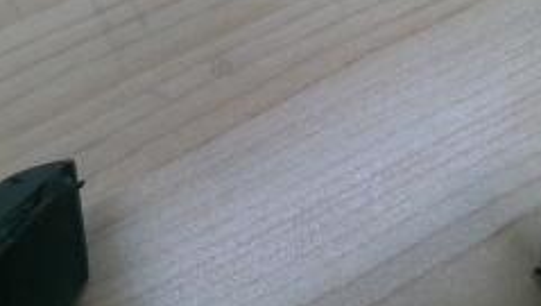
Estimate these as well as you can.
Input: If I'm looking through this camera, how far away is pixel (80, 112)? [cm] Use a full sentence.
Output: Looking through the camera, pixel (80, 112) is about 11.3 cm away.
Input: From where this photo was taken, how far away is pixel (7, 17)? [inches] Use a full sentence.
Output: Pixel (7, 17) appears at a camera distance of 4.9 in.
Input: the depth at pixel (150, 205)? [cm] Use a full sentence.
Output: The camera is separated from pixel (150, 205) by 10.4 cm.
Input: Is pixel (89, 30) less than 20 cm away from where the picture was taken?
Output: Yes.
